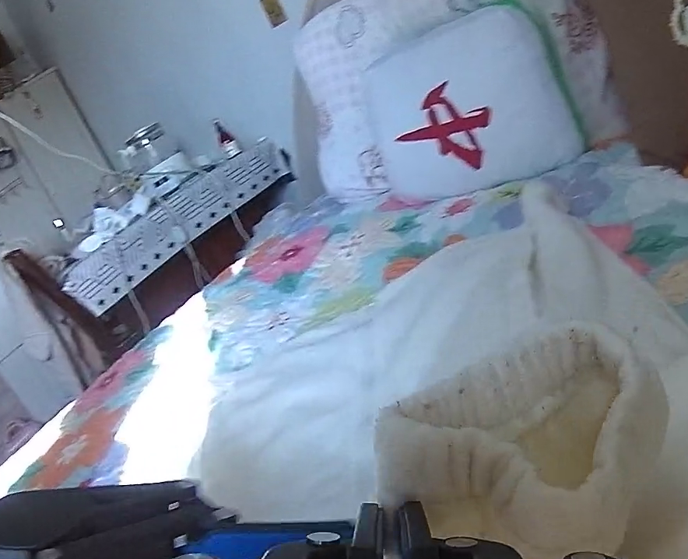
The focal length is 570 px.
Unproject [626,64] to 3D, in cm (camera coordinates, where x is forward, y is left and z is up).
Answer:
(55.7, -29.9, 24.9)

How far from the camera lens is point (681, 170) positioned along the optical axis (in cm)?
53.0

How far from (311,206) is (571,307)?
32.46 inches

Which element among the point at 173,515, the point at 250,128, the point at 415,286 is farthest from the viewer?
the point at 250,128

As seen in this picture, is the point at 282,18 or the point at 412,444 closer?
the point at 412,444

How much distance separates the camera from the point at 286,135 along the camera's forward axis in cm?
160.0

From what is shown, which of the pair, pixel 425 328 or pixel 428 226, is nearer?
pixel 425 328

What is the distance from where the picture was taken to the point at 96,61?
231.8 cm

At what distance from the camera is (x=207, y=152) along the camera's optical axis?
189.5cm

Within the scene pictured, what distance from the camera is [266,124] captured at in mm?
1622

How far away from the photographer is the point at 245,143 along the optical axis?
1752 mm

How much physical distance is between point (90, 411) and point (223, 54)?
44.52 inches

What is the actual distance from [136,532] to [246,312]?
0.681 metres

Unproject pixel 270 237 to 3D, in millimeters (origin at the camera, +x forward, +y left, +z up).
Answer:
(1156, 146, 86)

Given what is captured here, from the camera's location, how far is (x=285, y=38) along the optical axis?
134.4 cm

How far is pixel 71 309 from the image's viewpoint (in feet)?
6.515

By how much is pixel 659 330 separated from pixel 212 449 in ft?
1.251

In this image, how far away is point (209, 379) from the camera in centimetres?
70.8

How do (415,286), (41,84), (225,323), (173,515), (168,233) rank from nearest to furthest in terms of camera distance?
(173,515)
(415,286)
(225,323)
(168,233)
(41,84)

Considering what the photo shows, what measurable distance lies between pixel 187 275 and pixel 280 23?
696mm

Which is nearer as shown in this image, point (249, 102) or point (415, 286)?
point (415, 286)

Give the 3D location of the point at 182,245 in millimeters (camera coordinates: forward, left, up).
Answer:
(1529, 431, 100)

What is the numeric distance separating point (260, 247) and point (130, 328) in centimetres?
55.4
